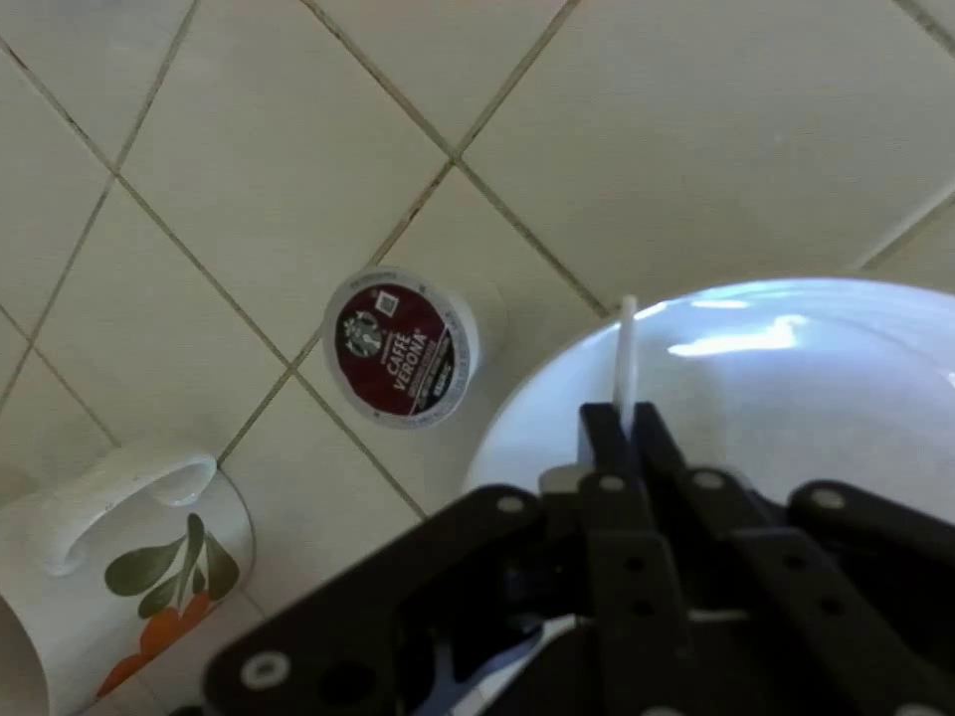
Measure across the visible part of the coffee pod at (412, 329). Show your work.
True size ≈ 4.8 cm
Opposite edges: (401, 427), (419, 276)
Size in the image = sqrt((419 - 401)^2 + (427 - 276)^2) = 152 px
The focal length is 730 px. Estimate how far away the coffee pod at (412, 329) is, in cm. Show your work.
Distance from the camera = focal length * true size / size in the image = 730 * 4.8 / 152 = 23.1 cm
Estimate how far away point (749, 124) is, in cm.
20.4
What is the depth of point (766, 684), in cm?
8.5
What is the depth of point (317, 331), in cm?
28.8
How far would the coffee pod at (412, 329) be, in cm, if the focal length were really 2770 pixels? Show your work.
Distance from the camera = focal length * true size / size in the image = 2770 * 4.8 / 152 = 87.5 cm
